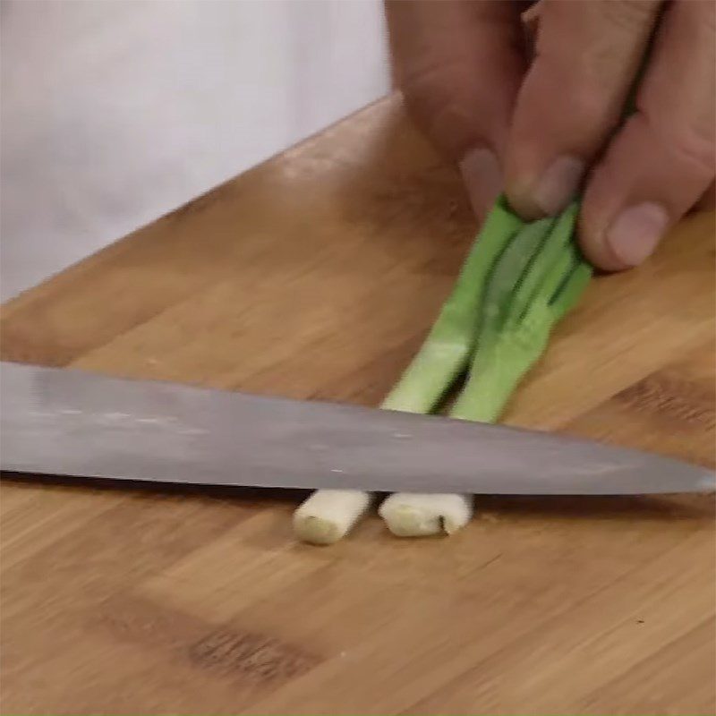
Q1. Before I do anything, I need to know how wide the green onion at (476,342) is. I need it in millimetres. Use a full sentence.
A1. The real-world width of the green onion at (476,342) is close to 21 mm.

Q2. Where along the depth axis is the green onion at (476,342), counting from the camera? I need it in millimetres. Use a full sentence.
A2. From the viewpoint of this photo, the green onion at (476,342) is 387 mm away.

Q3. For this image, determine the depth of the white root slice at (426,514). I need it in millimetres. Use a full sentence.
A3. Measured from the camera, the white root slice at (426,514) is 351 mm away.

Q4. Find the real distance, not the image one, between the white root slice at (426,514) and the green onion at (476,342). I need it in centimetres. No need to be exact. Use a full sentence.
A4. The white root slice at (426,514) and the green onion at (476,342) sit about 5 cm from each other.

